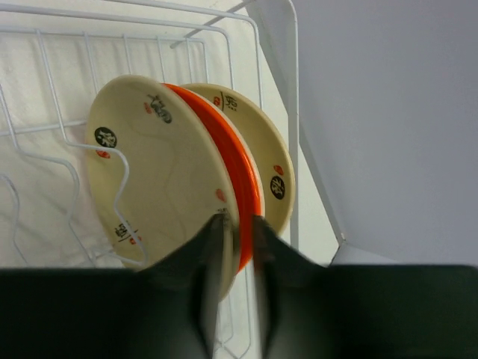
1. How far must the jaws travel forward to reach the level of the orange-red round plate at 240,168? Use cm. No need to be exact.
About 3 centimeters
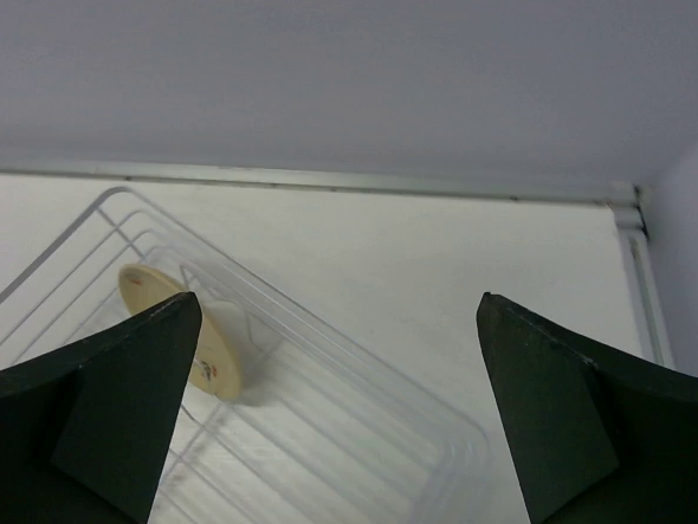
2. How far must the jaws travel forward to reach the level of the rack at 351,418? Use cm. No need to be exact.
About 8 centimeters
